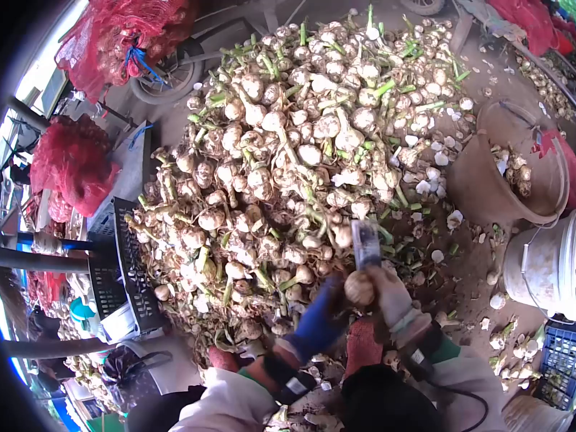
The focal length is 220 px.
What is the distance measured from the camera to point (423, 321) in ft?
0.900

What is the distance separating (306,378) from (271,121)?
47.1cm

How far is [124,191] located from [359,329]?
94.5 cm

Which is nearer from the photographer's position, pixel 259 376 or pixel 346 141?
pixel 259 376

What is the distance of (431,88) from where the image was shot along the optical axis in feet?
1.719

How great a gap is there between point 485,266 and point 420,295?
9.05 inches

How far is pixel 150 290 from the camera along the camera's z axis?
562mm

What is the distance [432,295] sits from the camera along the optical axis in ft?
1.541

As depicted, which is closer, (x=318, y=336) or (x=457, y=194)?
(x=318, y=336)

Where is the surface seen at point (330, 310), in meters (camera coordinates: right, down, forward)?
(0.070, 0.163, 0.352)

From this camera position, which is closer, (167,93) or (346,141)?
(346,141)

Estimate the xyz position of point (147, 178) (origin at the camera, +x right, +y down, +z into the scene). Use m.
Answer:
(-0.536, -0.142, 0.710)

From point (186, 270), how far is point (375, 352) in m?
0.517

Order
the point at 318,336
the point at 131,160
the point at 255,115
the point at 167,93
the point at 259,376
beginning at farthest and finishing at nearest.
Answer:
1. the point at 167,93
2. the point at 131,160
3. the point at 255,115
4. the point at 318,336
5. the point at 259,376

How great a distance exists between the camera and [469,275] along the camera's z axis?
0.447 meters

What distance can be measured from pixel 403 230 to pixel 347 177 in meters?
0.213

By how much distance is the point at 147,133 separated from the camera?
783 millimetres

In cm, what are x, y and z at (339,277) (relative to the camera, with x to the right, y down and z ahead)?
(8.7, 10.7, 36.7)

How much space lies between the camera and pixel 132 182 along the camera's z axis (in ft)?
2.302

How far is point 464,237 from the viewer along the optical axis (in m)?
0.471

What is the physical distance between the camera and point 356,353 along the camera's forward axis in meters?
0.443

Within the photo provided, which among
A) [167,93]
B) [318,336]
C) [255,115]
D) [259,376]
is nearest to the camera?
[259,376]

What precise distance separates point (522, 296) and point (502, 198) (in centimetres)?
36.6
